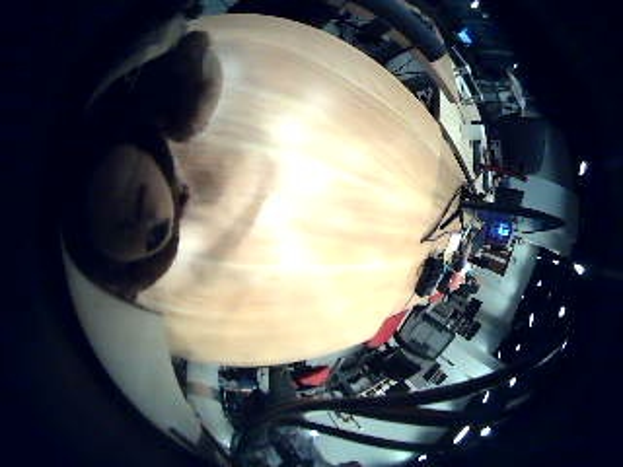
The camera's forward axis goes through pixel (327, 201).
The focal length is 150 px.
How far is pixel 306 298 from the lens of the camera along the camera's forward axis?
244 mm

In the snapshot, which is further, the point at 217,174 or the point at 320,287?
the point at 320,287

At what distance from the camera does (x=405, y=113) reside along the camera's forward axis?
256 millimetres

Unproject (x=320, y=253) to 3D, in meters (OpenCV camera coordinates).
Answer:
(-0.011, 0.068, 0.236)

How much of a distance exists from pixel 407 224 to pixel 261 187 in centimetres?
32.5

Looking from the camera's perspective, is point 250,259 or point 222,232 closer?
point 222,232

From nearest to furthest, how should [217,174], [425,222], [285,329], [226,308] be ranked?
1. [217,174]
2. [226,308]
3. [285,329]
4. [425,222]

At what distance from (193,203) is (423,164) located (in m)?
0.46

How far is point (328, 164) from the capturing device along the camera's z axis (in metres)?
0.21

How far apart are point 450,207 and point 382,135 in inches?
20.54

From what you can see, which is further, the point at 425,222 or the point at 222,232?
the point at 425,222

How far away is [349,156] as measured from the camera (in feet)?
0.73

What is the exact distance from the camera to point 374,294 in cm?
33.3

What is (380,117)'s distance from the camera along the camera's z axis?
23.1cm

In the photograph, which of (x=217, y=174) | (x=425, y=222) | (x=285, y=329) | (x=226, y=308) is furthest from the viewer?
(x=425, y=222)

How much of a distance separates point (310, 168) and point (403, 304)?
67.5cm

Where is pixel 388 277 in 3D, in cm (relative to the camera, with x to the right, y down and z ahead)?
(15.9, 16.5, 33.9)

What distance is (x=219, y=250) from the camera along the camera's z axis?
0.17m

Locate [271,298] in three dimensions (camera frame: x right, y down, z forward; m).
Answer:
(-0.093, 0.143, 0.214)

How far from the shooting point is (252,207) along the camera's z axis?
0.582ft

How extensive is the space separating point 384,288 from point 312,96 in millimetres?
445

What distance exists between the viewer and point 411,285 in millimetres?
506

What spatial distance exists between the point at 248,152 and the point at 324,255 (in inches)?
7.57
